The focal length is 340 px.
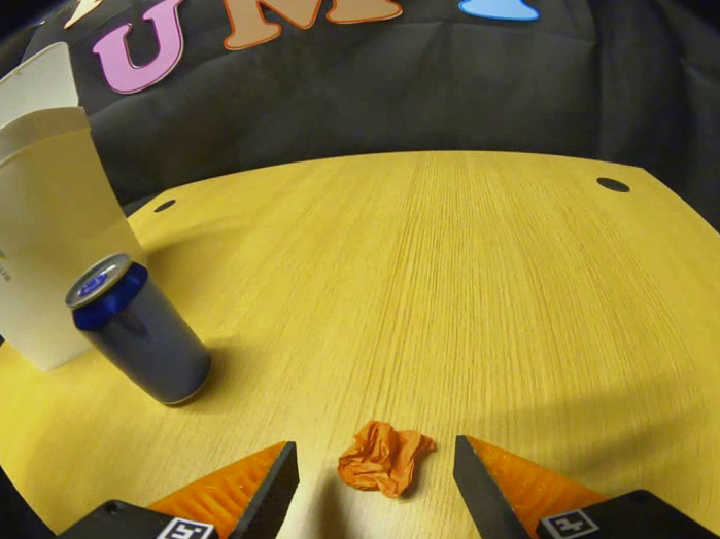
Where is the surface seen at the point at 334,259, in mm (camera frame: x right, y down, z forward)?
(-24, -12, 325)

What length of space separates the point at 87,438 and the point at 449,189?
0.513 metres

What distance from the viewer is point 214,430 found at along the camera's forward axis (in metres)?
0.181

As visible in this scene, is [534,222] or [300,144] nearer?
[534,222]

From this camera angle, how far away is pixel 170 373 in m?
0.188

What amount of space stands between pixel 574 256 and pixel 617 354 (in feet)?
0.421

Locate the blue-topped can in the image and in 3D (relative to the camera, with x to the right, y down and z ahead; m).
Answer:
(140, 328), at (-0.129, 0.032, 0.166)

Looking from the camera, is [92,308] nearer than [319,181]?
Yes

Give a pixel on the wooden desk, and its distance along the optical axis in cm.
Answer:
(485,292), 25.2 cm

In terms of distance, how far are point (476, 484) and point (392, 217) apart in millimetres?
324

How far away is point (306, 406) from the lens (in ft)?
0.620

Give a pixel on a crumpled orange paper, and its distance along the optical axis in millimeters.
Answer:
(384, 457), 143 millimeters

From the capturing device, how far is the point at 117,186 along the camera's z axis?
2.370 feet

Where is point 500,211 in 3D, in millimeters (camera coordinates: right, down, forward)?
(159, -82, 365)

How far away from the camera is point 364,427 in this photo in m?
0.160

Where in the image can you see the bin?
(22, 242)

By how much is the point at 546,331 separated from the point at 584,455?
0.103 meters

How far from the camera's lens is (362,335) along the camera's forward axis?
0.233 m

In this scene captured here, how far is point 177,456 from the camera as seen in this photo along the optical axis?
0.165 m

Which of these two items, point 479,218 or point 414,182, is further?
point 414,182

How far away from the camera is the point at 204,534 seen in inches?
2.13
